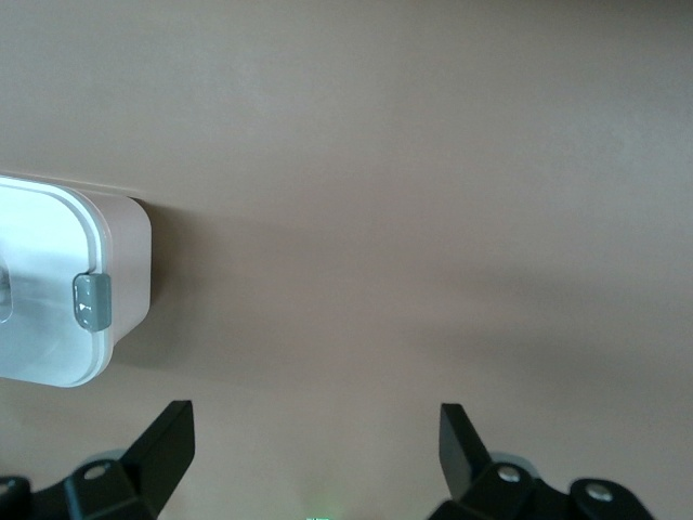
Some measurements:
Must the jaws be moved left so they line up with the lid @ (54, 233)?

yes

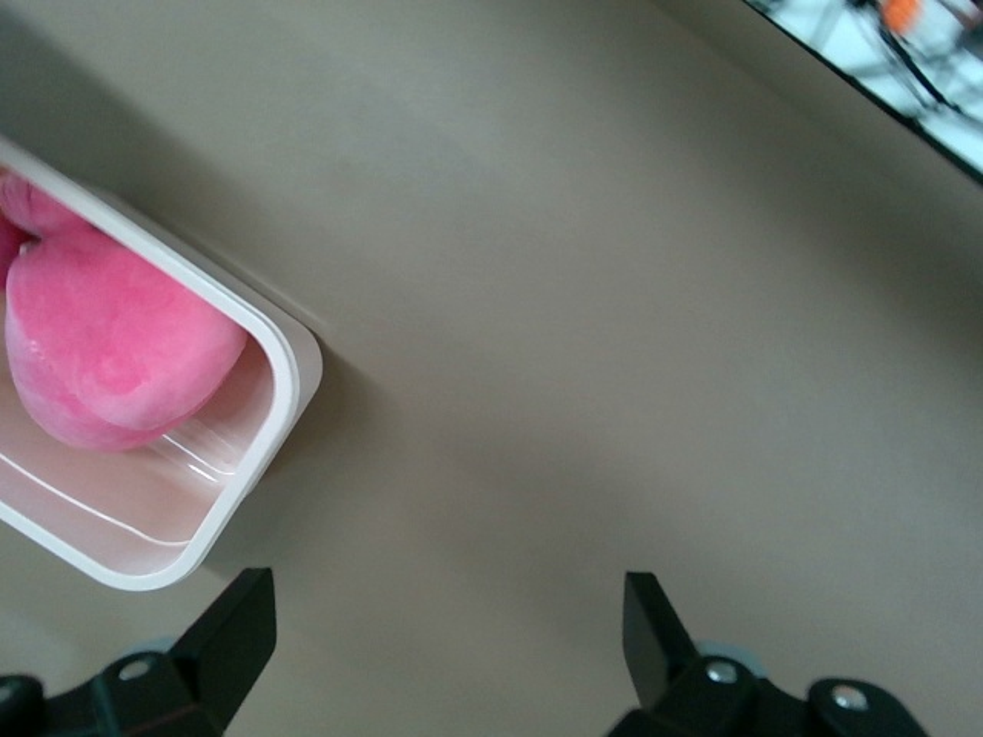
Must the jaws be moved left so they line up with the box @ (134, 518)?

yes

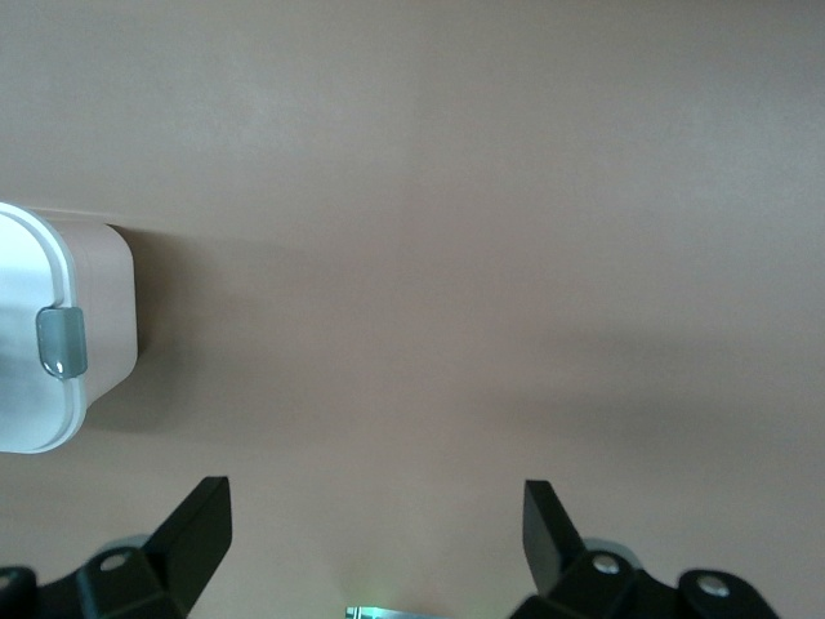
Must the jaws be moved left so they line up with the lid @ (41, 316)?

yes

